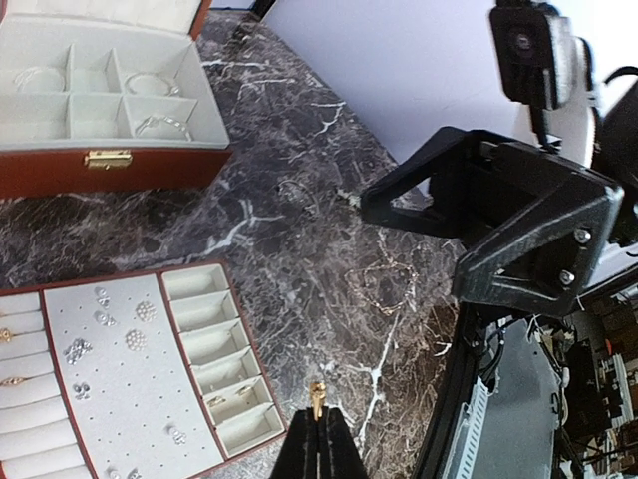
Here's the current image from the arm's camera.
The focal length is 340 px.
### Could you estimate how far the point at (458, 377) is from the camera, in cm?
Depth: 45.1 centimeters.

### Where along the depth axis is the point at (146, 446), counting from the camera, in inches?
Around 6.9 inches.

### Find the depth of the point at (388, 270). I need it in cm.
Approximately 46.2 centimeters.

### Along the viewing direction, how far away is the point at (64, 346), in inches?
About 6.8 inches.

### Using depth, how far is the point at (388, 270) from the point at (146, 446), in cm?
Around 36.9 centimeters, point to point.

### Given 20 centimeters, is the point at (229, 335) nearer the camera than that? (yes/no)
No

